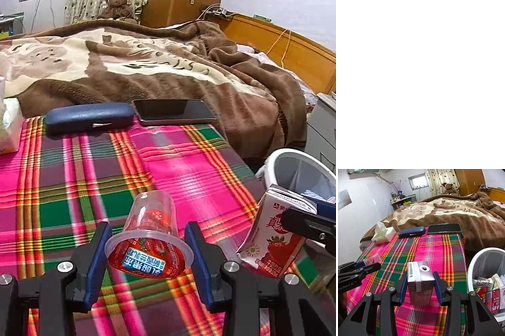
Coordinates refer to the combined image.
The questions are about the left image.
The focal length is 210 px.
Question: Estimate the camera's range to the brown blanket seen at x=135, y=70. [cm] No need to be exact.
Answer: 65 cm.

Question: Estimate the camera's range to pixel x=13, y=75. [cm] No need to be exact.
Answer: 57 cm.

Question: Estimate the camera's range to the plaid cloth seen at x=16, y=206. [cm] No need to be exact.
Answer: 20 cm.

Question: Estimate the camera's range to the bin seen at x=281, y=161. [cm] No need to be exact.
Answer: 40 cm.

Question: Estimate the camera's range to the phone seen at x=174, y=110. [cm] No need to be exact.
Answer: 40 cm.

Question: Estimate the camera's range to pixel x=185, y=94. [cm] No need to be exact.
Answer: 63 cm.

